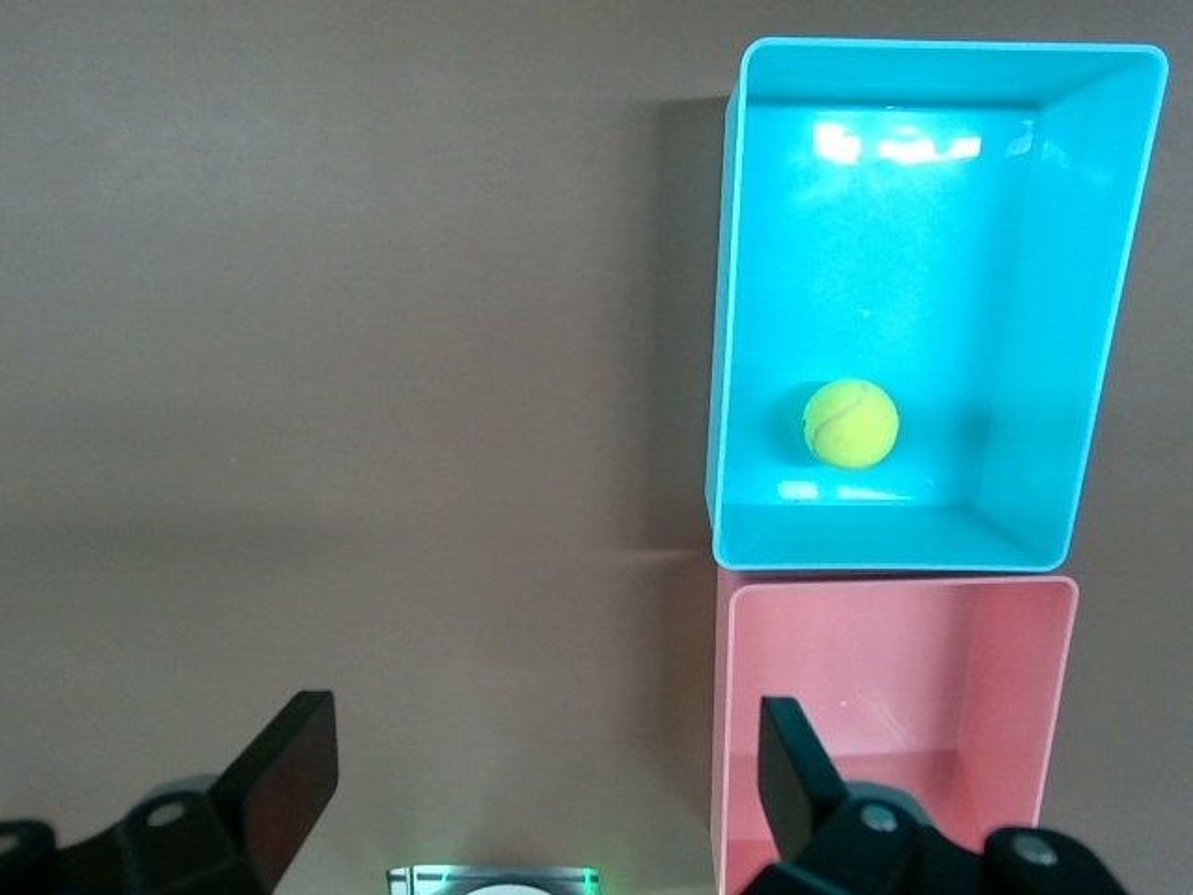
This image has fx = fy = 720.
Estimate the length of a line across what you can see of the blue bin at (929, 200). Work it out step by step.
True span: about 31.1 cm
Edge pixels: (920, 566), (949, 43)
Apparent span = sqrt((949 - 920)^2 + (566 - 43)^2) = 524 px
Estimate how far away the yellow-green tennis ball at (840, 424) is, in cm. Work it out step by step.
True span: about 6.4 cm
Edge pixels: (804, 424), (897, 424)
Apparent span = 897 - 804 = 93 px
Depth = focal length * true span / apparent span = 720 * 6.4 / 93 = 49.5 cm
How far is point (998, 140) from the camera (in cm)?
50.2
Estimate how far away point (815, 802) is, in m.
0.113
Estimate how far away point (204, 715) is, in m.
0.606
